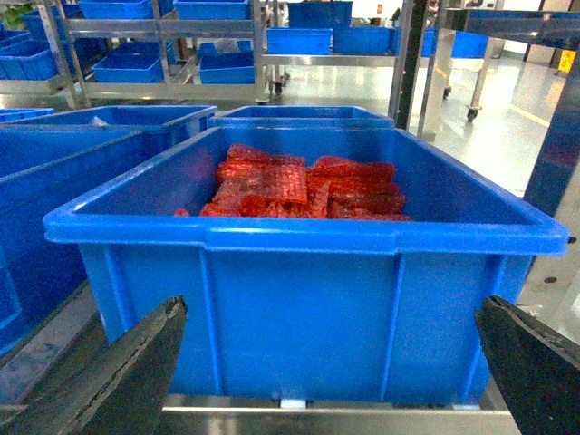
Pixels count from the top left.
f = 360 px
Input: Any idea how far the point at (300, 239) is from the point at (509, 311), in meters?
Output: 0.136 meters
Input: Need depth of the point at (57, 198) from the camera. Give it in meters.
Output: 0.410 meters
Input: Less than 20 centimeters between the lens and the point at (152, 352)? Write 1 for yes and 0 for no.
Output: 1
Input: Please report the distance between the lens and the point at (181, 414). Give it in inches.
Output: 10.8 inches
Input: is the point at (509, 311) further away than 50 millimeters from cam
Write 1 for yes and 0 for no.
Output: 1
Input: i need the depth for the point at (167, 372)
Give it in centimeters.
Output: 8.8 centimeters
